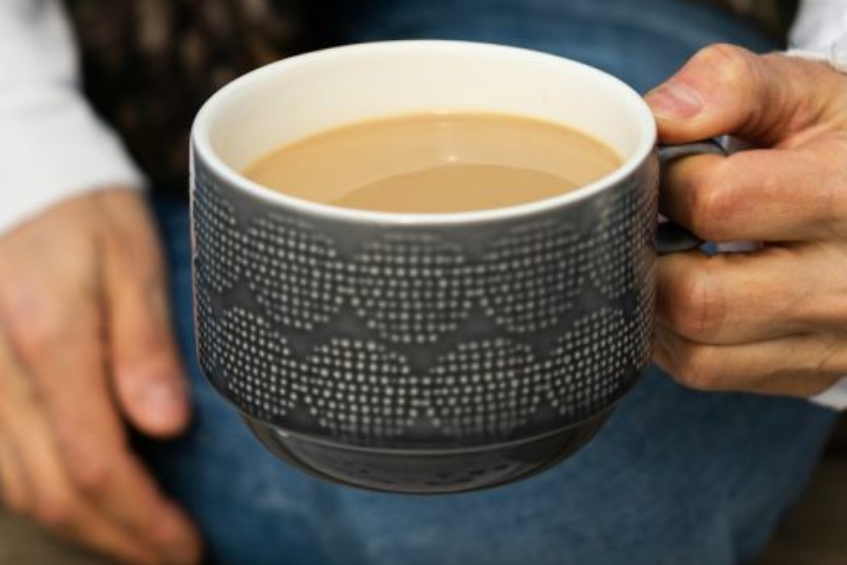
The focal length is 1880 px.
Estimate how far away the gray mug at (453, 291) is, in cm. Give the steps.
Opposite edges: (190, 148), (717, 148)
Actual size: about 16.6 cm
Apparent size = 717 - 190 = 527 px
Distance from the camera = focal length * actual size / apparent size = 1880 * 16.6 / 527 = 59.2 cm
